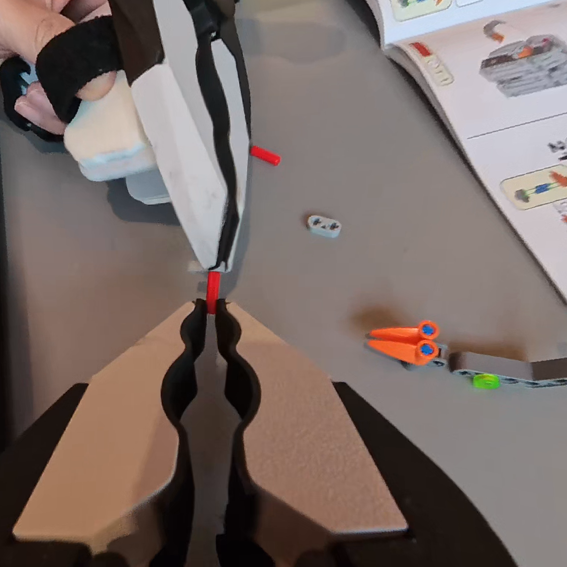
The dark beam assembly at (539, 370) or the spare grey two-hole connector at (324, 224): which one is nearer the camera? the dark beam assembly
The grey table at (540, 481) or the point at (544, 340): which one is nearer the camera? the grey table at (540, 481)
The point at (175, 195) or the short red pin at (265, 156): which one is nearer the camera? the point at (175, 195)
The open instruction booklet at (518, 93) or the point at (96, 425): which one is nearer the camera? the point at (96, 425)
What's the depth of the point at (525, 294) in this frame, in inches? 7.6 in
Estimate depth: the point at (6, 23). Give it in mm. 152 mm
